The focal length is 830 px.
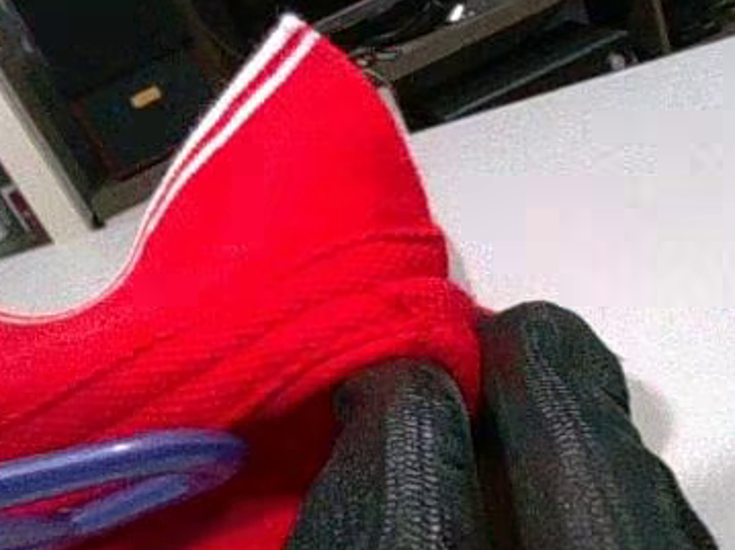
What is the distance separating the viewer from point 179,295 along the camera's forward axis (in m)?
0.101

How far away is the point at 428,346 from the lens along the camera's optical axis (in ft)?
0.291

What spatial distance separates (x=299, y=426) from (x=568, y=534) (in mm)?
39

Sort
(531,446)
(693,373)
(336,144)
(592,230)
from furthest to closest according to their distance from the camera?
(592,230) → (693,373) → (336,144) → (531,446)

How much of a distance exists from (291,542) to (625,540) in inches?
1.03

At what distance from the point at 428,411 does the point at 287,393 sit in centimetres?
2.3

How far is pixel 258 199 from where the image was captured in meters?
0.106

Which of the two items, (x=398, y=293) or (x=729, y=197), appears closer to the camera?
(x=398, y=293)

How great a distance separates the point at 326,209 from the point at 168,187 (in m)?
0.032

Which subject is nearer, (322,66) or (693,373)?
(322,66)

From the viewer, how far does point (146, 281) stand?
111mm

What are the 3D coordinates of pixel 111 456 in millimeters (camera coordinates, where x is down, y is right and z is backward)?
(20, -28, -90)

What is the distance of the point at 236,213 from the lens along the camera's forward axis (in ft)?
0.352

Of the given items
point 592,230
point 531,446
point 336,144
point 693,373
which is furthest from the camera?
point 592,230

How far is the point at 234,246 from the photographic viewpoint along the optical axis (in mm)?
104

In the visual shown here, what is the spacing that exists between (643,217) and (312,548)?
16.22 inches

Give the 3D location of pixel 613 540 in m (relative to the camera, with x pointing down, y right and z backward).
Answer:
(0.020, 0.018, -0.061)

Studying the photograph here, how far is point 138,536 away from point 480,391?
5.2cm

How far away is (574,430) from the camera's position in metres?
0.072

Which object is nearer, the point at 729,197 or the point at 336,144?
the point at 336,144

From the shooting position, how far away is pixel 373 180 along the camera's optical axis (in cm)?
10.8

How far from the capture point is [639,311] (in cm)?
37.4

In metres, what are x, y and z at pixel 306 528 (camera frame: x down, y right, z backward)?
(0.020, -0.005, -0.067)
